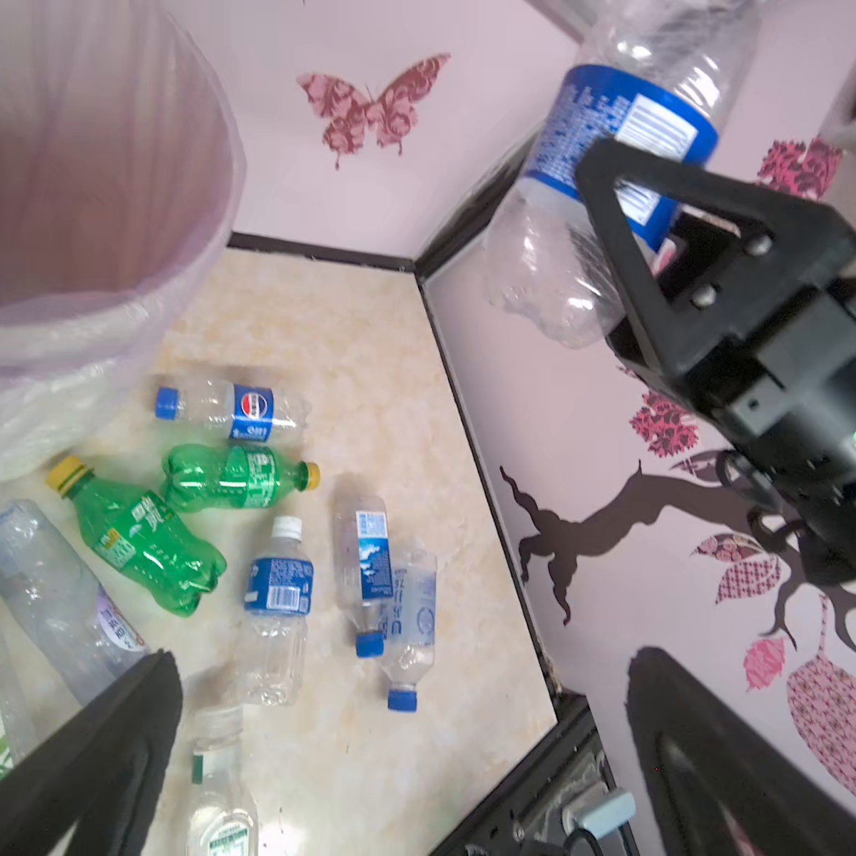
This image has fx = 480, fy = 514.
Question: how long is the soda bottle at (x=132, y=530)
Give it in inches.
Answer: 6.3 in

